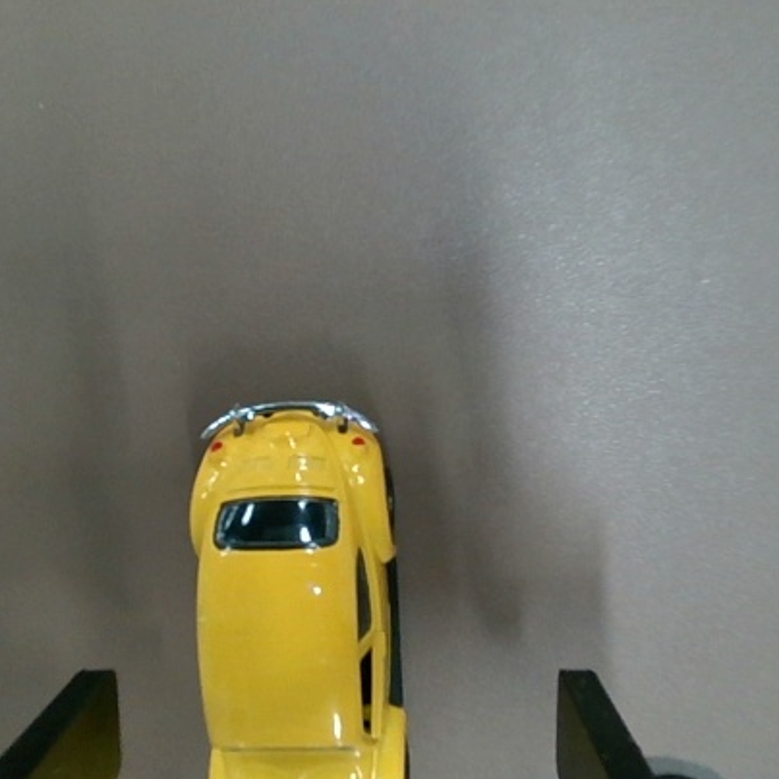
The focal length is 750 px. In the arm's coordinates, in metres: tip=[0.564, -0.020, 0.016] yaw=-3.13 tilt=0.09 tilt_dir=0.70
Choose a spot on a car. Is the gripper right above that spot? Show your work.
Car: pixel (292, 627)
Where the gripper would land: (339, 686)
Offset right in the picture ~ -0.008 m
Offset up in the picture ~ 0.017 m
Picture right, in the arm's axes = (cos(yaw), sin(yaw)) = (cos(-3.13), sin(-3.13)) = (-1.000, -0.012)
Picture up, in the arm's axes = (-sin(yaw), cos(yaw)) = (0.012, -1.000)
Move = offset right * picture right + offset up * picture up = -0.008 * (-1.000, -0.012) + 0.017 * (0.012, -1.000) = (0.008, -0.017) m
New position = tip + move = (0.564, -0.020) + (0.008, -0.017) = (0.572, -0.037) m
Length of the move = sqrt(0.008**2 + (-0.017)**2) = 0.019 m
Lined up (within 0.02 m)? 0.019 < 0.02, so yes
